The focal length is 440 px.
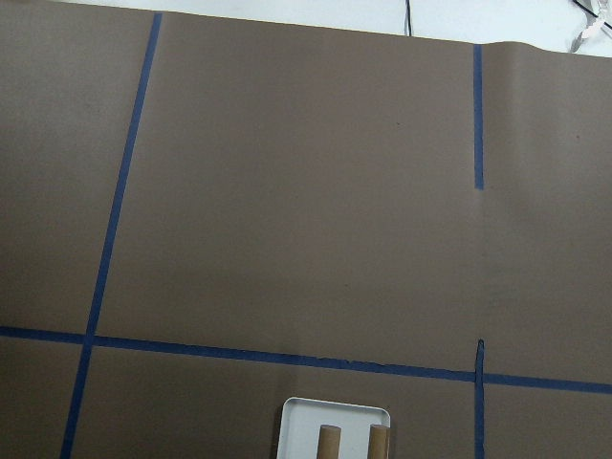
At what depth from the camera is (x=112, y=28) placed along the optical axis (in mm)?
544

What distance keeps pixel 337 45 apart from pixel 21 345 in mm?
485

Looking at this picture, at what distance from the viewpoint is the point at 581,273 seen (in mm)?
486

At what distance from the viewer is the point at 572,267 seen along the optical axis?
48.7 cm

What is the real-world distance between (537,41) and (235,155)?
20.07 inches

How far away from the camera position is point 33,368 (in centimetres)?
44.2

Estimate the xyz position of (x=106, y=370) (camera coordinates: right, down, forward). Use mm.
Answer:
(-200, 139, 445)

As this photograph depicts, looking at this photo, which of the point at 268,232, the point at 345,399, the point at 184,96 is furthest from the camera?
the point at 184,96

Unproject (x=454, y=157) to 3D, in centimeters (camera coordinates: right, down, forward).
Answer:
(17.2, -8.7, 51.6)

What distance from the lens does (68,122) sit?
51.0cm

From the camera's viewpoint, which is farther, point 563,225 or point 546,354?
point 563,225

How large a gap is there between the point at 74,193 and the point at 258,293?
23.2 cm

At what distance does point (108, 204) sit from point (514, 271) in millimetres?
450

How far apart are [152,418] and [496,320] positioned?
365mm

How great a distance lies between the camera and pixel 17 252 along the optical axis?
1.544 feet

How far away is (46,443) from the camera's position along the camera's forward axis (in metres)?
0.426

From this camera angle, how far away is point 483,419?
1.460 ft

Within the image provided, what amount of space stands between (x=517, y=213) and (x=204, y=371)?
14.99 inches

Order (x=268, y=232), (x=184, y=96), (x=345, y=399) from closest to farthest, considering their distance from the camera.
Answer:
(x=345, y=399), (x=268, y=232), (x=184, y=96)

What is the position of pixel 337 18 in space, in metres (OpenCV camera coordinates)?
(0.047, -0.325, 0.678)

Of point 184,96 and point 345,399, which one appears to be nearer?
point 345,399

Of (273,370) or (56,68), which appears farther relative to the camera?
(56,68)

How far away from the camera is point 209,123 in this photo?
0.516 m
